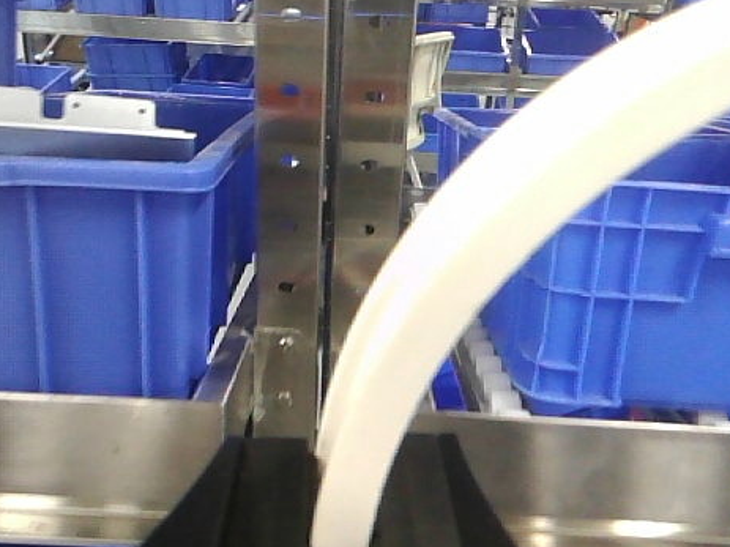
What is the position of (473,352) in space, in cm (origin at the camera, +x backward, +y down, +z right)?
(-59.3, 5.9, 8.2)

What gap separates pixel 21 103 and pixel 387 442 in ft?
1.782

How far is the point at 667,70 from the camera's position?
0.081 m

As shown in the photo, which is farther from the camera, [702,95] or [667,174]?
[667,174]

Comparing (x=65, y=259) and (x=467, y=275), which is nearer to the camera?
(x=467, y=275)

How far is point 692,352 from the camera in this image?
537 millimetres

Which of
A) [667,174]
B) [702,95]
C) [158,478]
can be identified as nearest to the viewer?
[702,95]

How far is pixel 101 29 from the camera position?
3.464m

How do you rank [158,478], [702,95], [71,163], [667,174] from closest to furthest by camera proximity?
1. [702,95]
2. [71,163]
3. [158,478]
4. [667,174]

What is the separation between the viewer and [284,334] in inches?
22.48

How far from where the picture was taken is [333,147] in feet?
1.770

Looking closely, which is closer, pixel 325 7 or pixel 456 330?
pixel 456 330

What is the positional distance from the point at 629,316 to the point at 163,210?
30.6 centimetres

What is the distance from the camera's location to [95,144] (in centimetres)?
45.2

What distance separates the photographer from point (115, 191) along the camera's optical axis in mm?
440

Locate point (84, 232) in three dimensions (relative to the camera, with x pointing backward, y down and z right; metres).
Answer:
(-0.449, -0.024, -0.164)

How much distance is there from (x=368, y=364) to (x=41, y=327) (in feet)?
1.393

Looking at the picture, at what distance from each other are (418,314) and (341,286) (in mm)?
488

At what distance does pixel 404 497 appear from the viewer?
0.092 m

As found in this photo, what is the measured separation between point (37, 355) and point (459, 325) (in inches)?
17.58

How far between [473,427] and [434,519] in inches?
20.14

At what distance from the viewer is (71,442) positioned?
1.557 feet

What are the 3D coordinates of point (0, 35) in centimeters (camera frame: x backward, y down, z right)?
(-112.3, -35.0, -53.5)
